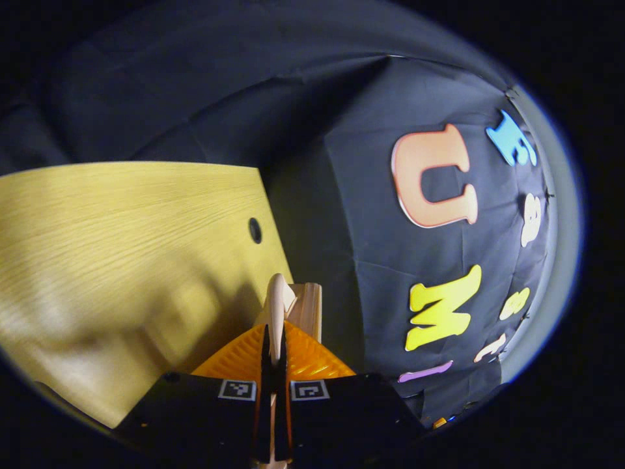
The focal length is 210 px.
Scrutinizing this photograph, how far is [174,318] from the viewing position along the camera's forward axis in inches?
5.04

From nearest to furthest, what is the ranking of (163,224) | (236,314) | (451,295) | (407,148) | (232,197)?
(163,224), (236,314), (232,197), (407,148), (451,295)

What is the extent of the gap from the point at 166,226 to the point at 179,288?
0.209 ft

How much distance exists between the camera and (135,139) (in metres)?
0.300

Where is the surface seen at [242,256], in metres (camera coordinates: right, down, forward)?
(-0.101, 0.036, 0.286)

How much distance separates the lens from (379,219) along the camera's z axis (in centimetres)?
44.9

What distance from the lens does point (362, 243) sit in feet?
1.538

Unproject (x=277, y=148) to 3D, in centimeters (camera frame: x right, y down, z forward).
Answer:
(-7.3, -21.8, 42.1)

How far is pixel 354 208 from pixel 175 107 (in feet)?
1.581

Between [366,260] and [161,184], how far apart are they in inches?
17.55

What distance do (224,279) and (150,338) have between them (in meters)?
0.130

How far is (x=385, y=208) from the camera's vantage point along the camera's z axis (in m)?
0.442

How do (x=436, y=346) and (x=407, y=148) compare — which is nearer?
(x=407, y=148)

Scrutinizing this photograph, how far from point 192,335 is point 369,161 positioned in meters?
0.453

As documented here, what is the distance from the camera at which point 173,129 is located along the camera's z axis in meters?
0.349

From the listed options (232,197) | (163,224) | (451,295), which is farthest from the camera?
(451,295)

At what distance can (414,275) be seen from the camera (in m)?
0.490

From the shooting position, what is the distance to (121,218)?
9.9 centimetres

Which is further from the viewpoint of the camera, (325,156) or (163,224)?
(325,156)

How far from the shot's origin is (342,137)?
1.300 feet

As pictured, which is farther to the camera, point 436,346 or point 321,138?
point 436,346

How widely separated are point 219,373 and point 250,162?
1.539ft

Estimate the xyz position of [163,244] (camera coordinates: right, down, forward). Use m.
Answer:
(-0.124, 0.009, 0.139)
